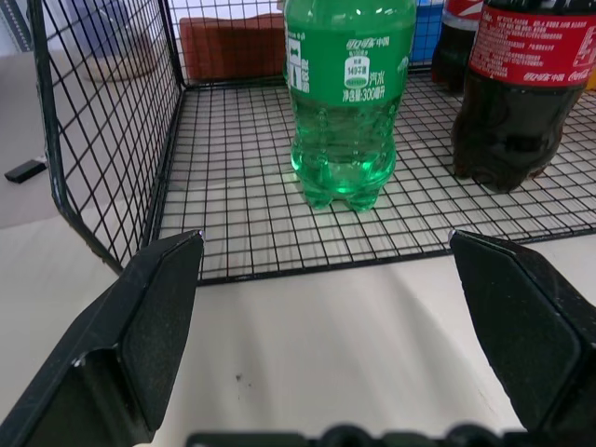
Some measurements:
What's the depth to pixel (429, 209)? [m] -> 0.225 meters
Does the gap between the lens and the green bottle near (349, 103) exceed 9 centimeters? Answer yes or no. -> yes
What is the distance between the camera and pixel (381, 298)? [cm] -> 18.1 centimeters
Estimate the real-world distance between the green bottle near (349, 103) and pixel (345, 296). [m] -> 0.093 meters
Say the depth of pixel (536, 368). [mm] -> 67 millimeters
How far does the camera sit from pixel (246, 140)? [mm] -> 295 millimeters
